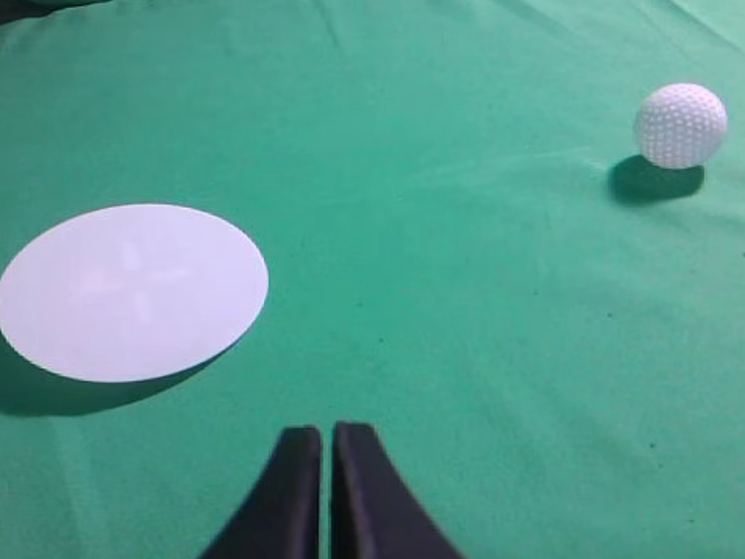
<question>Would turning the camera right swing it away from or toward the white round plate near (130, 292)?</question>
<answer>Away from.</answer>
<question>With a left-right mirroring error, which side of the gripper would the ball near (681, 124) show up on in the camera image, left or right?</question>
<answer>Left.</answer>
